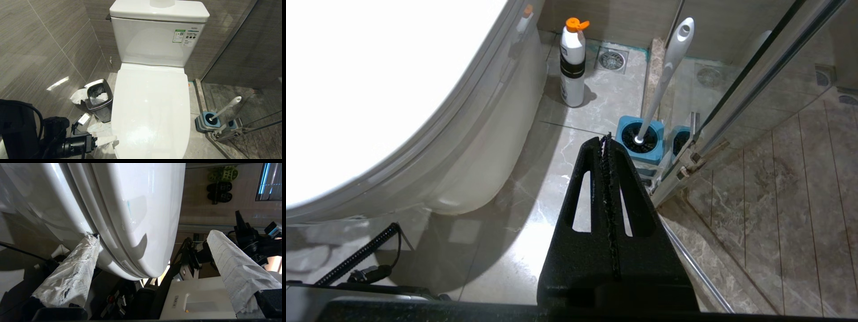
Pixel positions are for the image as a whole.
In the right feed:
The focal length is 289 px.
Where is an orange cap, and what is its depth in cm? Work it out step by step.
Position in the image: (573, 25)
Endpoints: (566, 24), (589, 24)
Size in pixels = 589 − 566 = 23 px
Real size ≈ 4.9 cm
Distance = focal length × real size ÷ size in pixels = 289 × 4.9 ÷ 23 = 61.6 cm
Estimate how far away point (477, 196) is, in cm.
64.0
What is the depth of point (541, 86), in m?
0.804
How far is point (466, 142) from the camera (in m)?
0.433
